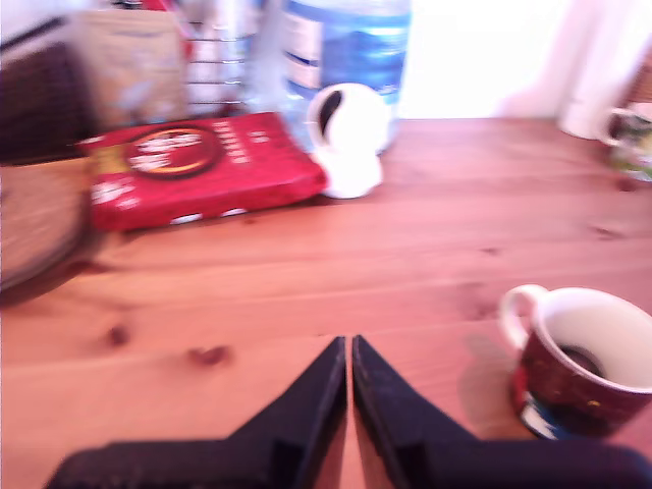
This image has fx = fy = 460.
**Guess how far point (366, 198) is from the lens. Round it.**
I'd say 54 centimetres.

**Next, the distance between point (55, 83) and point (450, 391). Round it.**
Somewhere around 54 centimetres.

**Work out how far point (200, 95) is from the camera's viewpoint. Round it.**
The depth is 60 centimetres.

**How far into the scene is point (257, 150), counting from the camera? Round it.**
I'd estimate 51 centimetres.

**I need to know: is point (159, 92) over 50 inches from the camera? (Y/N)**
N

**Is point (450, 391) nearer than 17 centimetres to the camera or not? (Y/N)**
N

